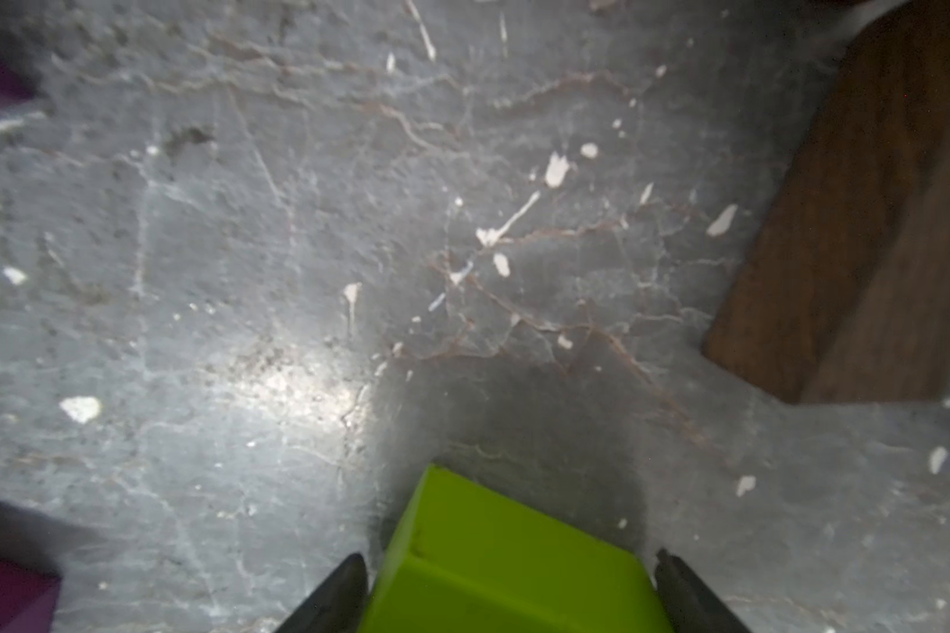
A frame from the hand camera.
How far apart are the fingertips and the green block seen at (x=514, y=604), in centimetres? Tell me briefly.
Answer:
approx 2.8cm
